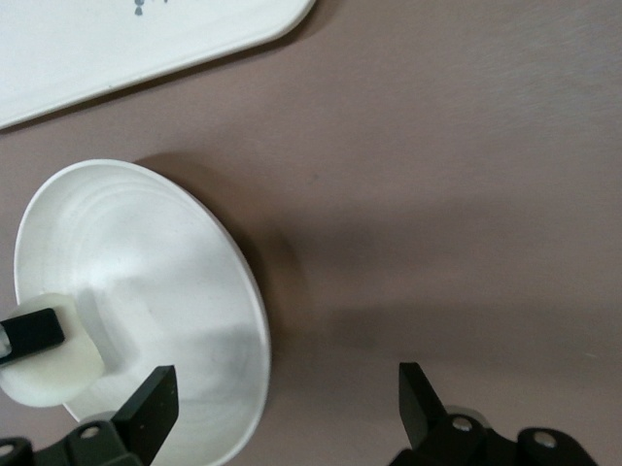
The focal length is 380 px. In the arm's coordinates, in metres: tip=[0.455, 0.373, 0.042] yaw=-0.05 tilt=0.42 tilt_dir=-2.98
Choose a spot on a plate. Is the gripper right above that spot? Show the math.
Plate: at (113, 237)
Spot straight below the gripper: (325, 329)
Error right in the image ≈ -0.141 m
Error up in the image ≈ 0.043 m
Image right, in the arm's axes = (cos(yaw), sin(yaw)) = (cos(-0.05), sin(-0.05)) = (0.999, -0.050)
Image up, in the arm's axes = (-sin(yaw), cos(yaw)) = (0.050, 0.999)
Move = error right * image right + error up * image up = -0.141 * (0.999, -0.050) + 0.043 * (0.050, 0.999) = (-0.139, 0.050) m
Goal = tip + move = (0.455, 0.373) + (-0.139, 0.050) = (0.316, 0.423) m
Length of the move = sqrt((-0.139)^2 + 0.050^2) = 0.148 m
Lined up (within 0.02 m)? 0.148 >= 0.02, so no
